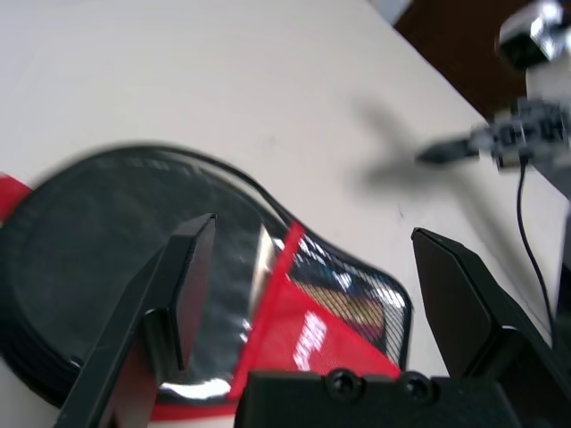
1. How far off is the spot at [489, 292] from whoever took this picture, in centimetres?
Around 8.6 centimetres.
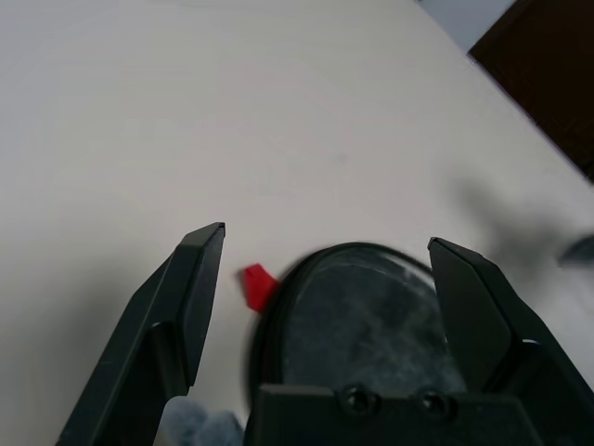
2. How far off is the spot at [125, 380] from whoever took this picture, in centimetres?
Around 6.5 centimetres.
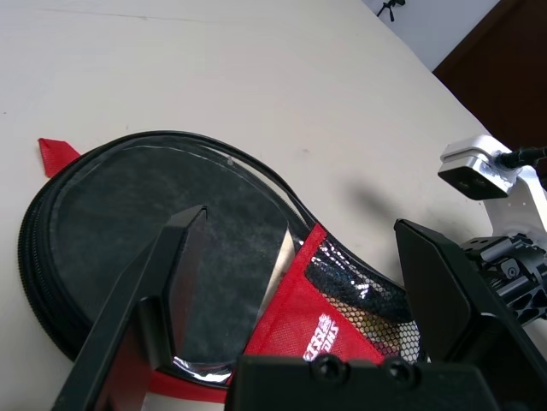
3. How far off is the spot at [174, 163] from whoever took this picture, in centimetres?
Around 25.7 centimetres.
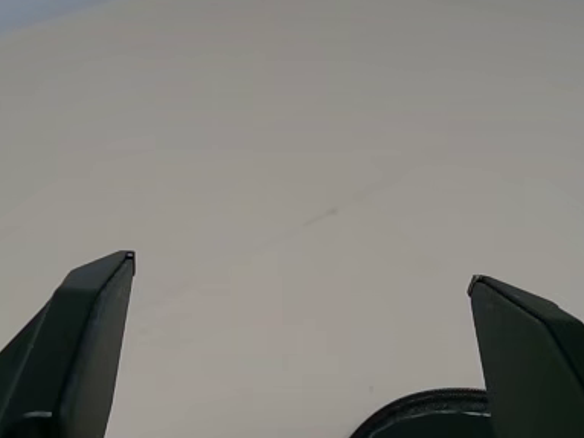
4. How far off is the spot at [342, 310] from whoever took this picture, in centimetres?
Around 38.1 centimetres.
